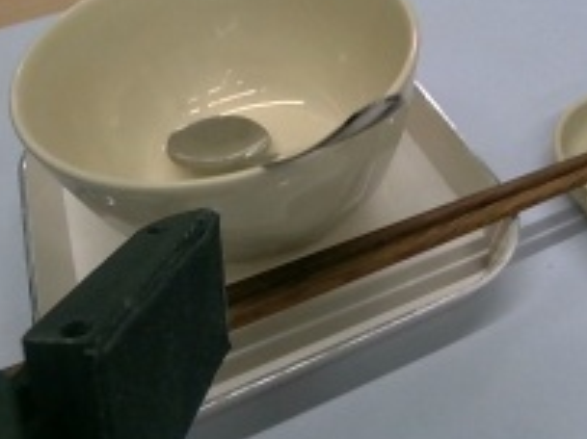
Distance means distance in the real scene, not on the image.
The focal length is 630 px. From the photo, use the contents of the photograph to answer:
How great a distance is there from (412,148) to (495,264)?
0.240 ft

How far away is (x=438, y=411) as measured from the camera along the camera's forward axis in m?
0.18

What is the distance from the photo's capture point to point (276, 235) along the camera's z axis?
18.3 centimetres

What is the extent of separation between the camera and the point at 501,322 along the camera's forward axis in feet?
0.62

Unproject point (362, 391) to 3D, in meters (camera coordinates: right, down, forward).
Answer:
(0.021, 0.051, 0.185)

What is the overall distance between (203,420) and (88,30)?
0.13m

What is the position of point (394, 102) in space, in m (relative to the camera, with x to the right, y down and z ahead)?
(0.028, -0.032, 0.169)

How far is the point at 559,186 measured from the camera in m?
0.19

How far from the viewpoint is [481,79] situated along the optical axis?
26.6cm

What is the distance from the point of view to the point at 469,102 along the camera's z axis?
25.8 centimetres

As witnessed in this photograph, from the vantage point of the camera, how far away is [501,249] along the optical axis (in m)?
0.19

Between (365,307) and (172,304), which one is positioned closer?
(172,304)

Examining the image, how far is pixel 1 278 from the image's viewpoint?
0.24 meters

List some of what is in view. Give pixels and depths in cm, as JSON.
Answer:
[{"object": "chopsticks", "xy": [461, 209], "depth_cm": 19.2}, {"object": "metal spoon", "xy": [226, 137], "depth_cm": 23.9}]

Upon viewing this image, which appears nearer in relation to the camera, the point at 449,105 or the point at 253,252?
the point at 253,252

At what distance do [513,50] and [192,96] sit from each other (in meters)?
0.14

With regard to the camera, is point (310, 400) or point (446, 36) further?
point (446, 36)

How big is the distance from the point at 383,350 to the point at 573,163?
0.09 meters
